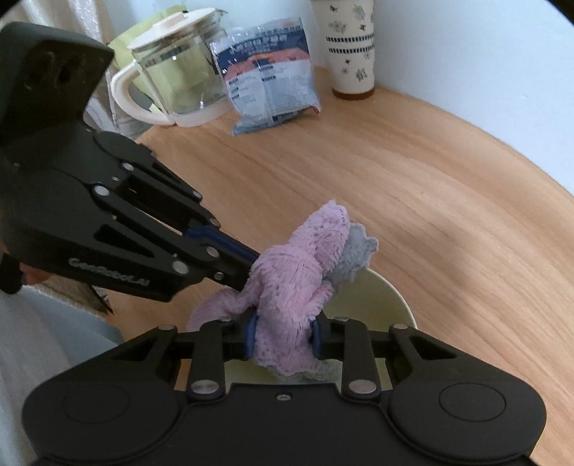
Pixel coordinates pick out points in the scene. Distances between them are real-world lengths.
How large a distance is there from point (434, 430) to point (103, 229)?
122 mm

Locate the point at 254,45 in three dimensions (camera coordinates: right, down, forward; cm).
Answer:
(-4.6, -26.3, 26.9)

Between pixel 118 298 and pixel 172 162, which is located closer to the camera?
pixel 118 298

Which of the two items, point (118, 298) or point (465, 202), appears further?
point (118, 298)

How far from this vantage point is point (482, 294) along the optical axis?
0.179 m

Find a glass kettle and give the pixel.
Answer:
[176, 79]

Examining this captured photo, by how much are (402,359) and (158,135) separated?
501mm

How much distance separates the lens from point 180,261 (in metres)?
0.112

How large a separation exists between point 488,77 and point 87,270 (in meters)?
0.392

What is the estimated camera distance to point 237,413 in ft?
0.155

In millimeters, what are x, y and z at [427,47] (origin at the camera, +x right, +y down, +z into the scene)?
(174, -253, 229)

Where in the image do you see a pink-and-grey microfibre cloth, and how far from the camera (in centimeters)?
(298,272), 11.8 centimeters

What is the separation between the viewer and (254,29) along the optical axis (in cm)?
26.1

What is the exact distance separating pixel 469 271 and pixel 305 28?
1.393ft

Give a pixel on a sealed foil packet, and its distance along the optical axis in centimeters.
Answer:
(269, 79), 29.0 centimeters

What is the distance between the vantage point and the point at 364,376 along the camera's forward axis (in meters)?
0.060

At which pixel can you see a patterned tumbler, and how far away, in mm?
(350,47), 254 mm

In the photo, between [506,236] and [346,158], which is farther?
[346,158]

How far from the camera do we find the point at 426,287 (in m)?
0.196

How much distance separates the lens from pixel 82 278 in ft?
0.272

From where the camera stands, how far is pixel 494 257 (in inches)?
7.47
